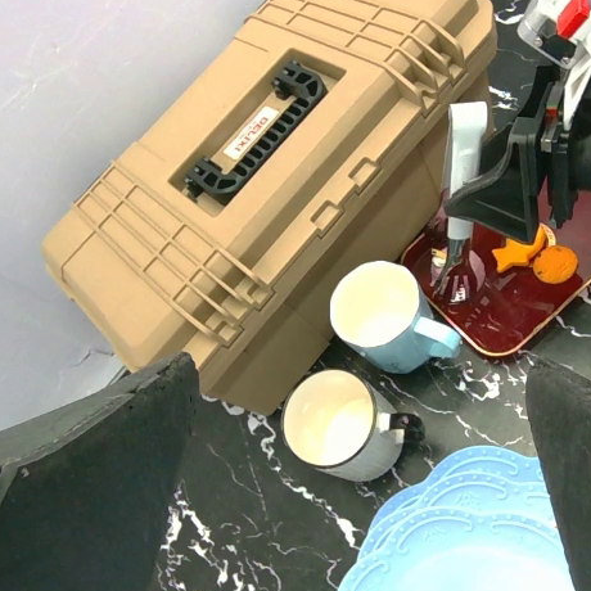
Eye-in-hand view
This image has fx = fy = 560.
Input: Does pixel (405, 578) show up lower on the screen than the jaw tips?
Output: Yes.
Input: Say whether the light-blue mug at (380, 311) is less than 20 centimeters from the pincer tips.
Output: No.
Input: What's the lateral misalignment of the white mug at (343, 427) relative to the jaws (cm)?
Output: 1.9 centimeters to the left.
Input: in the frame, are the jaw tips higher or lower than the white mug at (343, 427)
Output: Higher.
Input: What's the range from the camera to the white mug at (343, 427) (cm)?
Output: 47.1 centimeters.
